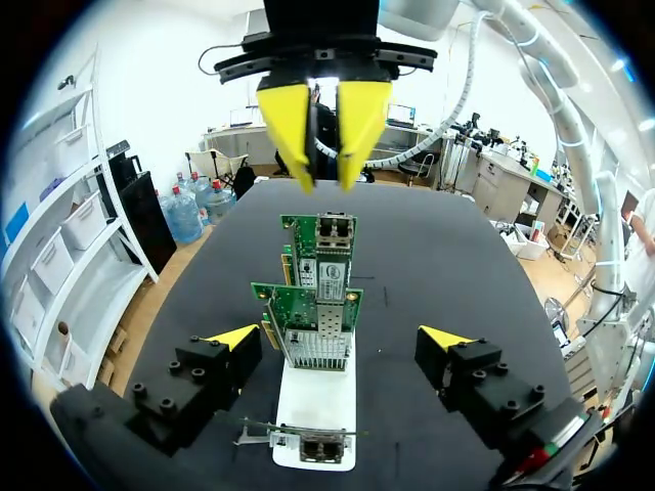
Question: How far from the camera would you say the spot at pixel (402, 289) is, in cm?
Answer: ~31.1 cm

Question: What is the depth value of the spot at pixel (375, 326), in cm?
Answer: ~26.3 cm

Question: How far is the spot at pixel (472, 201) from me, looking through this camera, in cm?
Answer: ~59.3 cm

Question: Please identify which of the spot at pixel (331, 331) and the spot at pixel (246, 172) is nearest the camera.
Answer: the spot at pixel (331, 331)

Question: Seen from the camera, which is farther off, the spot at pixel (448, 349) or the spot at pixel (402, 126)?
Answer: the spot at pixel (402, 126)

